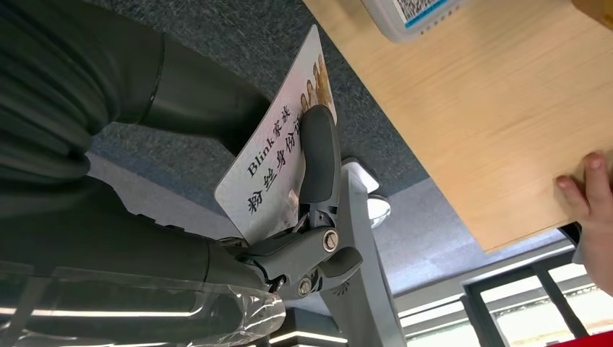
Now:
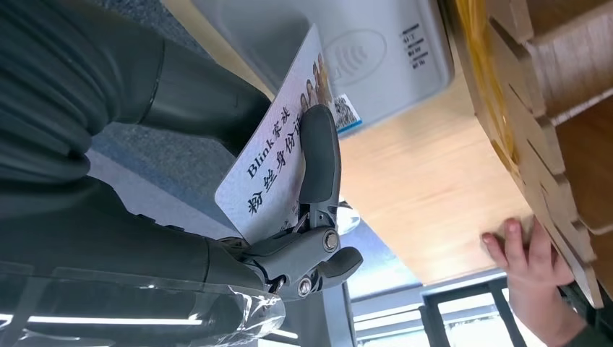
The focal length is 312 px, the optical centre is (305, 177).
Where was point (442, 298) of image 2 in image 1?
[484, 286]
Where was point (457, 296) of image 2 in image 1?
[500, 282]
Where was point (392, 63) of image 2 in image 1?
out of view
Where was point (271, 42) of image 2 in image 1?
out of view
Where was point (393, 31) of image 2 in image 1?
out of view
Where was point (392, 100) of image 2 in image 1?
out of view
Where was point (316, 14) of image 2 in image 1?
out of view
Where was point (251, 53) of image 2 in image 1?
out of view
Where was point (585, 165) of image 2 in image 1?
out of view
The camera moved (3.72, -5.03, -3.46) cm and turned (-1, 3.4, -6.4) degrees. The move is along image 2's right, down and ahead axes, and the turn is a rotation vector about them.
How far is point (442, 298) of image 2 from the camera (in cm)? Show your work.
Match in image 1: (484, 286)
Lens distortion: small
Corrected for the turn = (484, 286) rotated by (1, -3.4, 6.4) degrees = (447, 294)
Shift in x = 447 - 442 = 5 px, too small to triangulate
Depth by eye ≈ 300.6 cm
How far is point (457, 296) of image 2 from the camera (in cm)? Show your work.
Match in image 1: (500, 282)
Lens distortion: small
Corrected for the turn = (500, 282) rotated by (1, -3.4, 6.4) degrees = (462, 292)
Shift in x = 462 - 457 = 5 px, too small to triangulate
Depth by eye ≈ 297.0 cm
